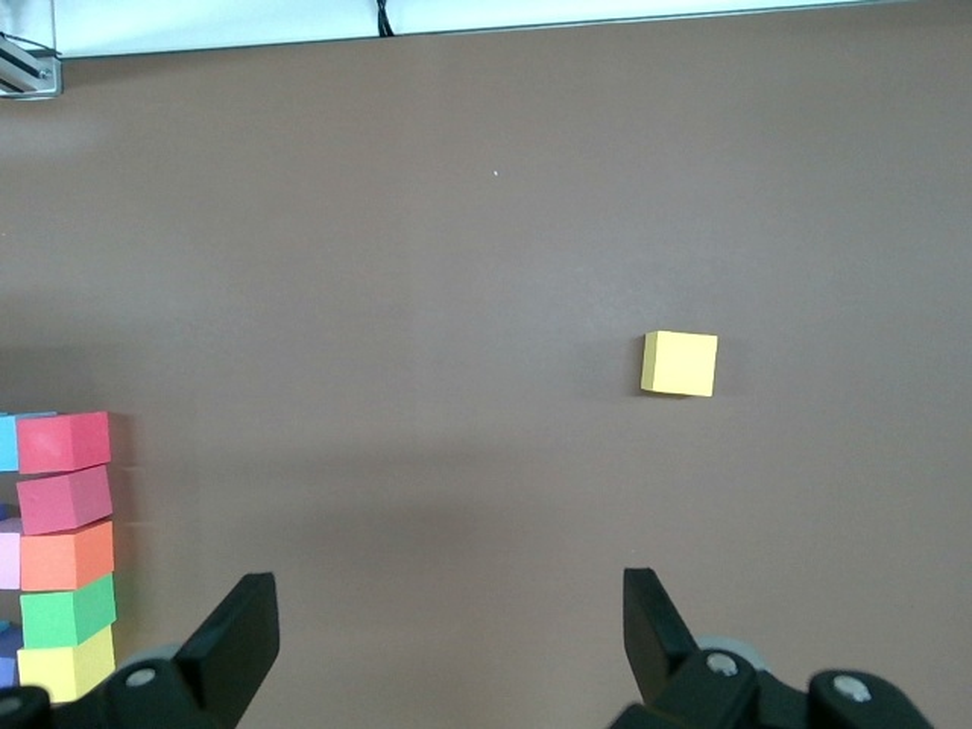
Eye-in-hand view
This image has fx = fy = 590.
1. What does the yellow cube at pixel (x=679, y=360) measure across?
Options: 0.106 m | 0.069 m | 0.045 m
0.069 m
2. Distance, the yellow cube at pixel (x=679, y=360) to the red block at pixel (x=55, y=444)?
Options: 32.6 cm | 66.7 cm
66.7 cm
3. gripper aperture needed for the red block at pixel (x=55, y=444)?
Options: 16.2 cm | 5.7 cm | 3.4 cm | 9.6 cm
5.7 cm
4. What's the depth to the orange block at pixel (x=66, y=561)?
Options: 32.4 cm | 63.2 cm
63.2 cm
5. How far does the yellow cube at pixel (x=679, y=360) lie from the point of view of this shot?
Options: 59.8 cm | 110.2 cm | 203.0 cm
59.8 cm
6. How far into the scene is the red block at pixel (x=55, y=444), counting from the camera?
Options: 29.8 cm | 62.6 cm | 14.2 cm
62.6 cm
